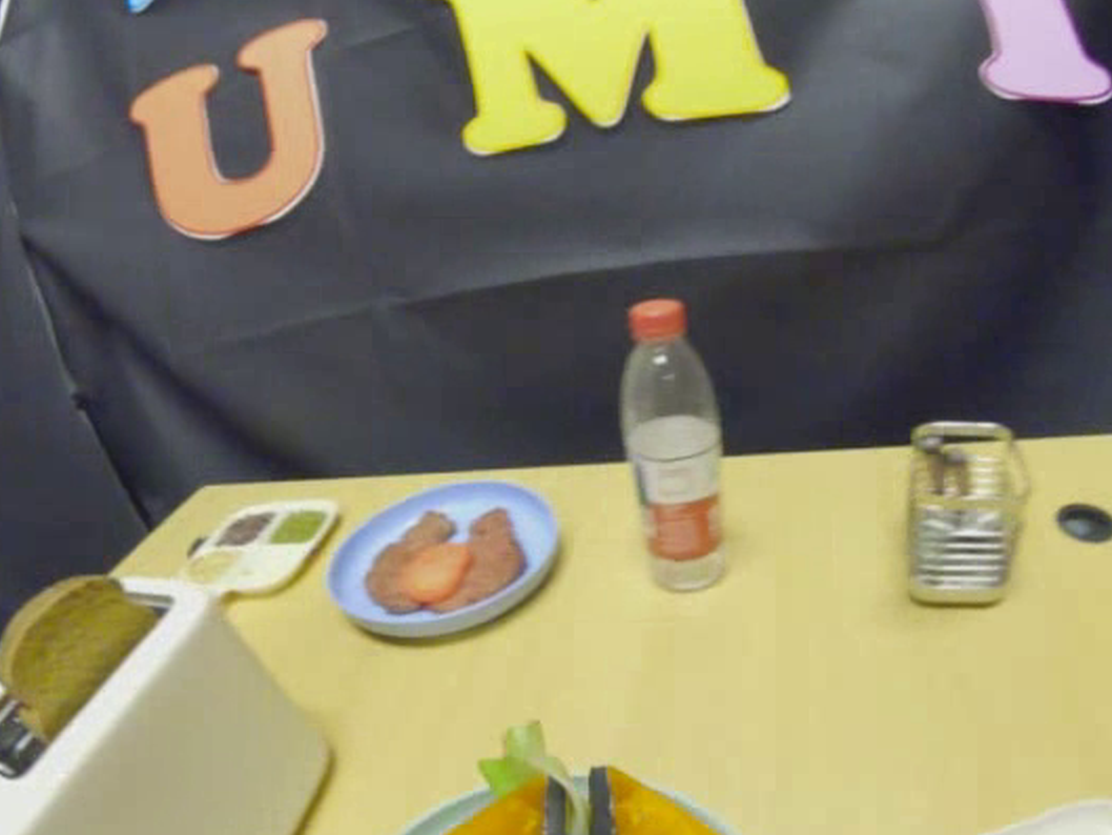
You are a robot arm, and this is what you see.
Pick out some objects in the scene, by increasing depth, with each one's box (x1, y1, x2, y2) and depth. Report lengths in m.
1. metal wire basket: [906, 421, 1028, 606]; 0.418 m
2. clear plastic bottle: [620, 299, 725, 591]; 0.431 m
3. cooked meat piece: [431, 509, 526, 612]; 0.556 m
4. blue plate: [328, 480, 559, 639]; 0.599 m
5. orange letter: [128, 19, 328, 240]; 0.705 m

